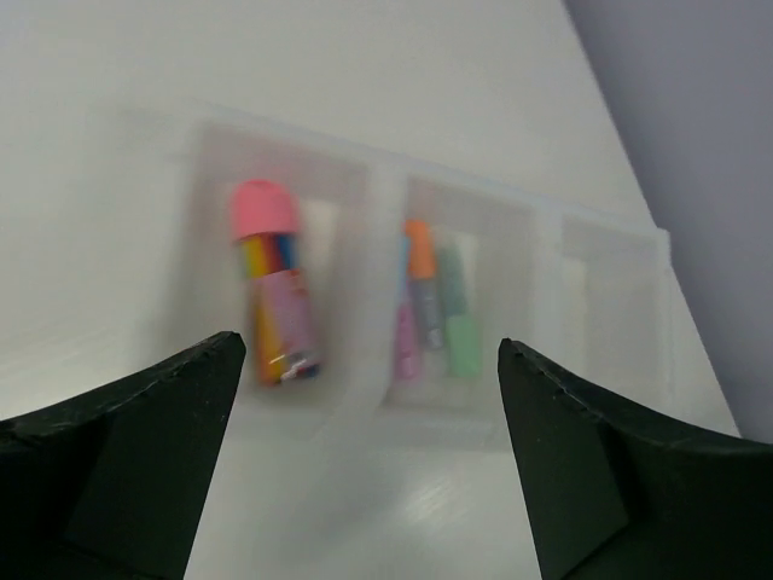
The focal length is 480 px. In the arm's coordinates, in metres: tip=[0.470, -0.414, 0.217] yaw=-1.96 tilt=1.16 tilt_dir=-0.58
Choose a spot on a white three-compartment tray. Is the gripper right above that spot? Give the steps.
White three-compartment tray: pixel (378, 199)
Where the gripper would land: (278, 374)
Offset right in the picture ≈ 0.046 m
Offset up in the picture ≈ 0.103 m
Picture right, in the arm's axes = (cos(yaw), sin(yaw)) = (cos(-1.96), sin(-1.96)) = (-0.379, -0.925)
Picture up, in the arm's axes = (-sin(yaw), cos(yaw)) = (0.925, -0.379)
Move = offset right · picture right + offset up · picture up = 0.046 · (-0.379, -0.925) + 0.103 · (0.925, -0.379) = (0.078, -0.082) m
Target = tip + move = (0.470, -0.414) + (0.078, -0.082) = (0.548, -0.496) m
Length of the move = √(0.078² + (-0.082)²) = 0.113 m
Lined up (within 0.02 m)? 0.113 ≥ 0.02, so no
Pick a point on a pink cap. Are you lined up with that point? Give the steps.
Pink cap: pixel (265, 209)
Where the gripper would land: (278, 374)
Offset right in the picture ≈ -0.015 m
Offset up in the picture ≈ 0.101 m
Picture right, in the arm's axes = (cos(yaw), sin(yaw)) = (cos(-1.96), sin(-1.96)) = (-0.379, -0.925)
Picture up, in the arm's axes = (-sin(yaw), cos(yaw)) = (0.925, -0.379)
Move = offset right · picture right + offset up · picture up = -0.015 · (-0.379, -0.925) + 0.101 · (0.925, -0.379) = (0.099, -0.024) m
Target = tip + move = (0.470, -0.414) + (0.099, -0.024) = (0.569, -0.438) m
Length of the move = √(0.099² + (-0.024)²) = 0.102 m
Lined up (within 0.02 m)? 0.102 ≥ 0.02, so no
